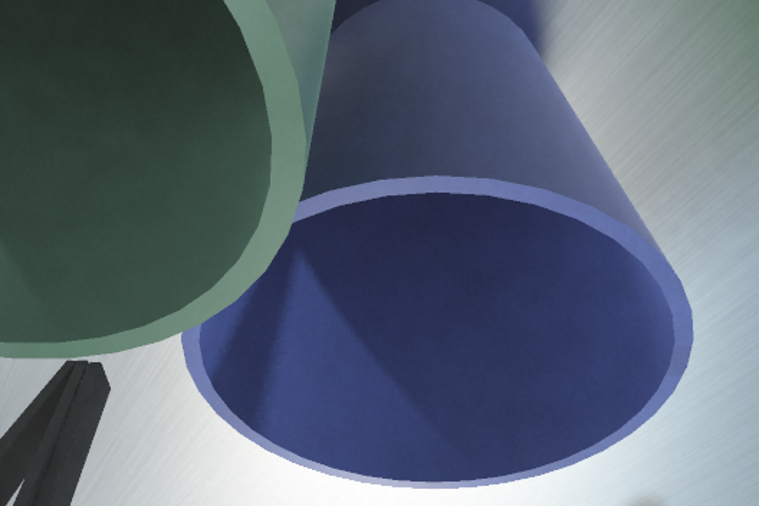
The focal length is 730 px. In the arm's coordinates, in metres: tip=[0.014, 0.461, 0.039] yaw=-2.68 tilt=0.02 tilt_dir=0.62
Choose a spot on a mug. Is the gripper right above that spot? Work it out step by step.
Mug: pixel (125, 66)
Spot straight below the gripper: (430, 83)
Offset right in the image ~ -0.056 m
Offset up in the image ~ 0.029 m
Image right, in the arm's axes = (cos(yaw), sin(yaw)) = (cos(-2.68), sin(-2.68)) = (-0.895, -0.445)
Image up, in the arm's axes = (-sin(yaw), cos(yaw)) = (0.445, -0.895)
Move = offset right * image right + offset up * image up = -0.056 * (-0.895, -0.445) + 0.029 * (0.445, -0.895) = (0.063, -0.001) m
Target = tip + move = (0.014, 0.461) + (0.063, -0.001) = (0.077, 0.460) m
Distance to move = sqrt(0.063**2 + (-0.001)**2) = 0.063 m
Lined up (within 0.02 m)? 0.063 >= 0.02, so no
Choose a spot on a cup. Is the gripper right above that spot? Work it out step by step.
Cup: pixel (447, 282)
Spot straight below the gripper: (430, 83)
Offset right in the image ~ 0.006 m
Offset up in the image ~ -0.039 m
Image right, in the arm's axes = (cos(yaw), sin(yaw)) = (cos(-2.68), sin(-2.68)) = (-0.895, -0.445)
Image up, in the arm's axes = (-sin(yaw), cos(yaw)) = (0.445, -0.895)
Move = offset right * image right + offset up * image up = 0.006 * (-0.895, -0.445) + (-0.039) * (0.445, -0.895) = (-0.023, 0.032) m
Target = tip + move = (0.014, 0.461) + (-0.023, 0.032) = (-0.009, 0.493) m
Distance to move = sqrt((-0.023)**2 + 0.032**2) = 0.039 m
Lined up (within 0.02 m)? 0.039 >= 0.02, so no
